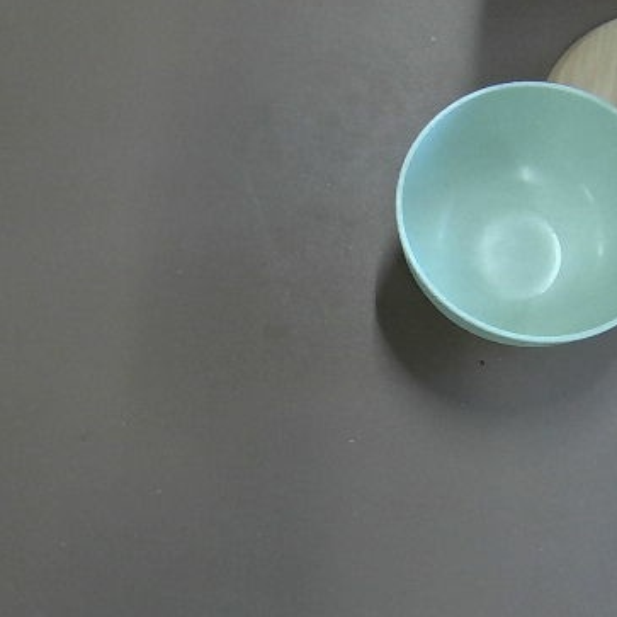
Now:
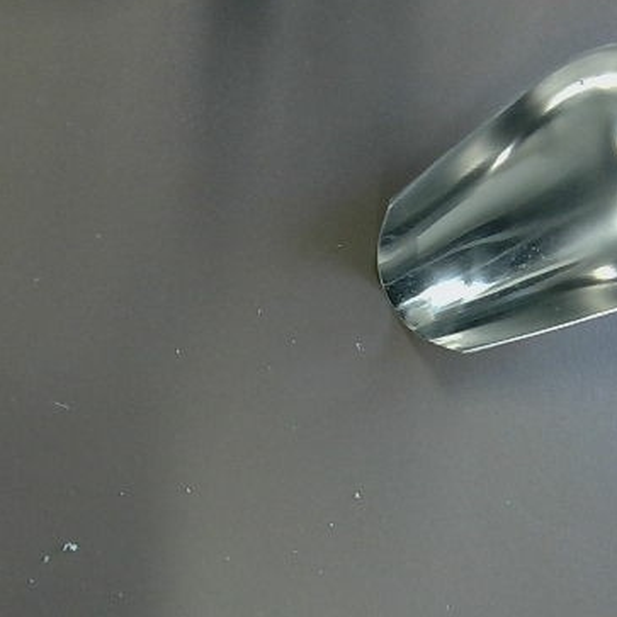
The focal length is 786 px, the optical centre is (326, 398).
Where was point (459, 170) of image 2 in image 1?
out of view
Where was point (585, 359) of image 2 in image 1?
out of view
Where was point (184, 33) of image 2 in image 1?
out of view
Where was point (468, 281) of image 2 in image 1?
out of view
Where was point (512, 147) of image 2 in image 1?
out of view
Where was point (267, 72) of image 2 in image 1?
out of view
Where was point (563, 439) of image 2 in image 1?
out of view
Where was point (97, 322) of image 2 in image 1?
out of view
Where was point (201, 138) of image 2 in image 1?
out of view
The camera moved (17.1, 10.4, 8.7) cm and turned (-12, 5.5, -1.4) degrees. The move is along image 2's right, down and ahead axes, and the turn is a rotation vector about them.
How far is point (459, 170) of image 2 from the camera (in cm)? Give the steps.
In image 1: out of view, so can't triangulate
Estimated depth ≈ 30.7 cm
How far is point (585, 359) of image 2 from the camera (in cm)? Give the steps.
In image 1: out of view, so can't triangulate
Estimated depth ≈ 33.5 cm
